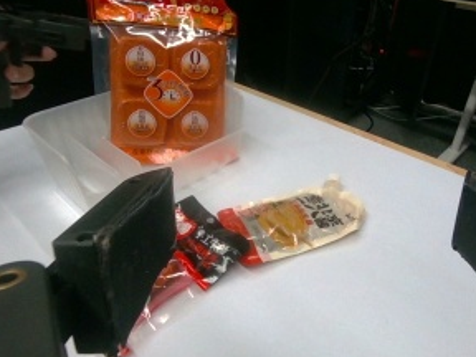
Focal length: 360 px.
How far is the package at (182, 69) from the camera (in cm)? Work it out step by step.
Real span ≈ 17.8 cm
Edge pixels: (95, 69), (233, 69)
Span in the image = 233 - 95 = 138 px
Depth = focal length · real span / span in the image = 360 · 17.8 / 138 = 46.4 cm
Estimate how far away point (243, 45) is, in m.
1.734
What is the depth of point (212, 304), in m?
0.320
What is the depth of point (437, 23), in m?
1.512
